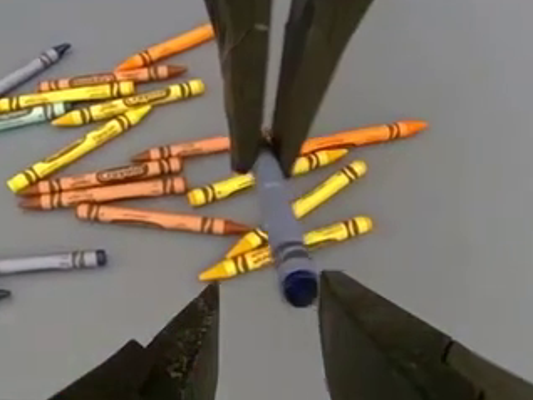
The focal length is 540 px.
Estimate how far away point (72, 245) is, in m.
0.284
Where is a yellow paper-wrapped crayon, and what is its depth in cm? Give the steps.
Location: (124, 121)
Edge pixels: (9, 188), (150, 107)
Size in the image = sqrt((150 - 9)**2 + (188 - 107)**2) = 163 px
Physical size ~ 9.2 cm
Depth = focal length * physical size / size in the image = 540 * 9.2 / 163 = 30.5 cm
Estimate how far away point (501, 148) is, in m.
0.307
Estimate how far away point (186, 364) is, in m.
0.066
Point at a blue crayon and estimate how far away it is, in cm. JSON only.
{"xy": [295, 271], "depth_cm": 11.1}
